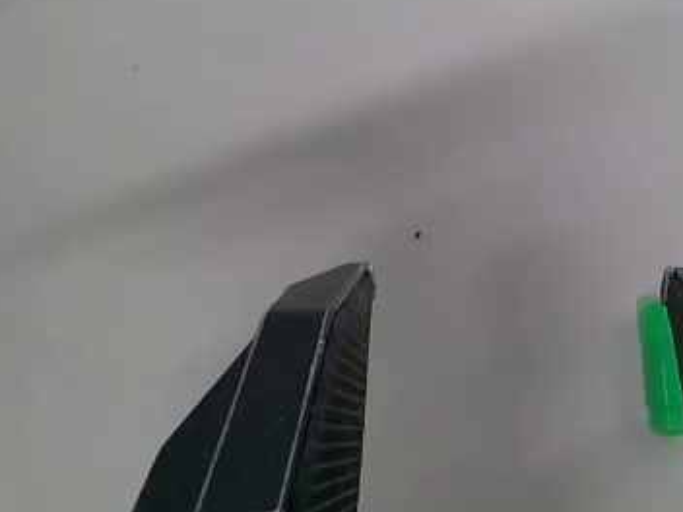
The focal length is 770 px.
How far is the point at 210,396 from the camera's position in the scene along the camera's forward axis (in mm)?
71

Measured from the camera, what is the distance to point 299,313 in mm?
78

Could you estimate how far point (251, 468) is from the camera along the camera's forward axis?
64 mm

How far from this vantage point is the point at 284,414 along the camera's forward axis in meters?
0.07
